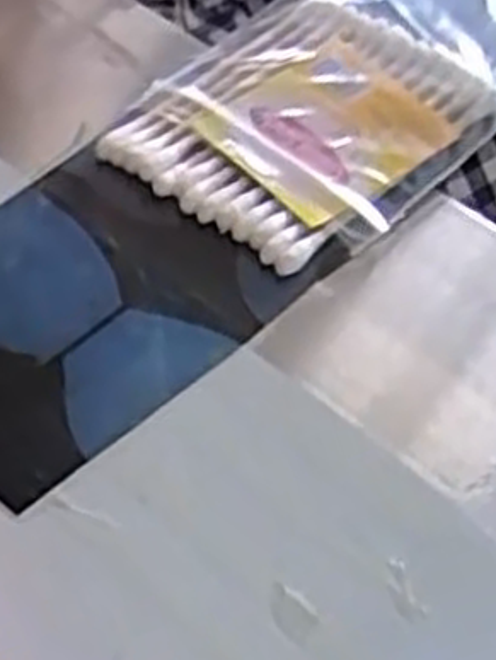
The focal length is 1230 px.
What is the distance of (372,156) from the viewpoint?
0.266 meters

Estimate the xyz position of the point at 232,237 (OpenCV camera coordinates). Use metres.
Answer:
(-0.003, -0.019, 0.255)

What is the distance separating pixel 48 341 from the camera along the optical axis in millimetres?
239

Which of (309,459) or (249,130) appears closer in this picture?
(309,459)

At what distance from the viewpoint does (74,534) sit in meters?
0.211

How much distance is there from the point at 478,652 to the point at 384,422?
4.8cm

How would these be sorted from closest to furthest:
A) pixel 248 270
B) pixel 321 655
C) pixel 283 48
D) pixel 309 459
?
pixel 321 655, pixel 309 459, pixel 248 270, pixel 283 48

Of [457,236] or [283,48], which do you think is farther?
[283,48]

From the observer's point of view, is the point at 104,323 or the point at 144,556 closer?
the point at 144,556

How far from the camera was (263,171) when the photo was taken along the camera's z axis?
26.1 cm

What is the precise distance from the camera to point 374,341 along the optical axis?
0.242 meters

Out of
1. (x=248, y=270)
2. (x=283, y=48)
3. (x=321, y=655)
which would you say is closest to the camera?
(x=321, y=655)

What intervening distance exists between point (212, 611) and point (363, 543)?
0.096 ft

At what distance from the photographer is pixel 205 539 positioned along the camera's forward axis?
8.31 inches

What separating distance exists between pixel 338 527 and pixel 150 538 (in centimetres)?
3.3

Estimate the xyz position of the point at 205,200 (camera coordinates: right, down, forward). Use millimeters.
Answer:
(-9, -26, 258)

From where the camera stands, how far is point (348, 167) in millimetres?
262

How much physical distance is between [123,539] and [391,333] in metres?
0.069

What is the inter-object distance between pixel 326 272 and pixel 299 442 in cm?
4.1

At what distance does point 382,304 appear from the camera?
0.248 metres

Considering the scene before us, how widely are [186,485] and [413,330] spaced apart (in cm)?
5.7

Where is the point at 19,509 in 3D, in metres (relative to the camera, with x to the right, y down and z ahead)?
(-0.040, 0.031, 0.213)

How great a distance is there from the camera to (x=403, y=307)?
247 mm
